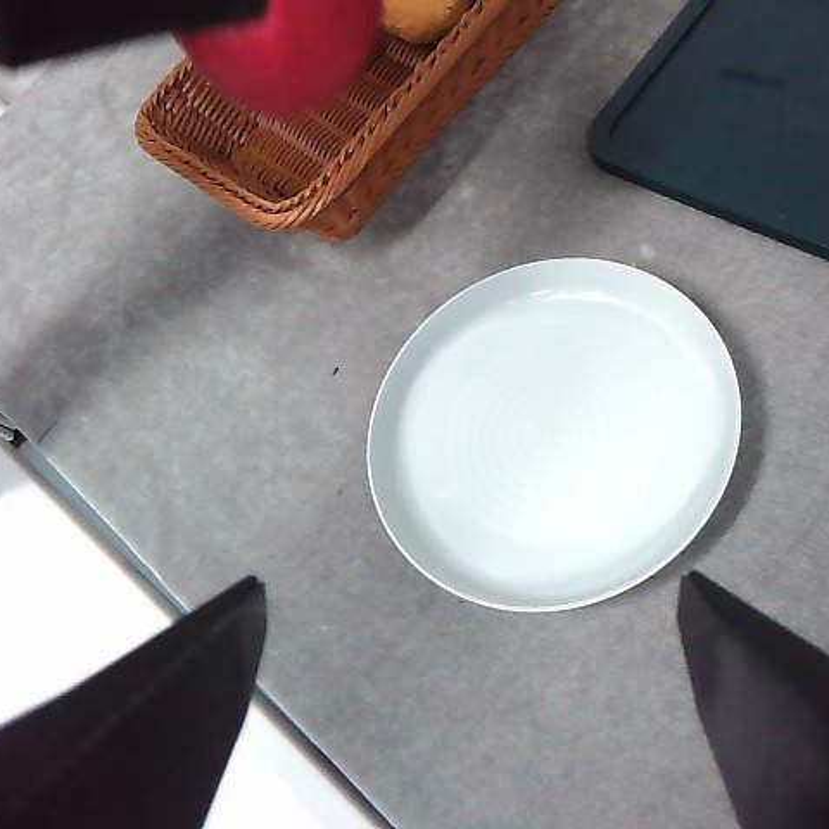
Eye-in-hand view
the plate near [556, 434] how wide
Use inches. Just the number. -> 7.3
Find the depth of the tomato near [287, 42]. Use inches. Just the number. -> 10.0
